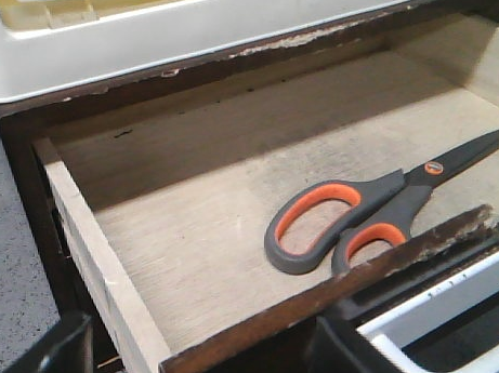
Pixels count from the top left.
If something struck the scissors on its right as seen in the photo, would the scissors move toward the edge or the middle of the frame? Answer: the middle
Scanning the image from left to right, would you reach the scissors before or after the gripper? Answer: after
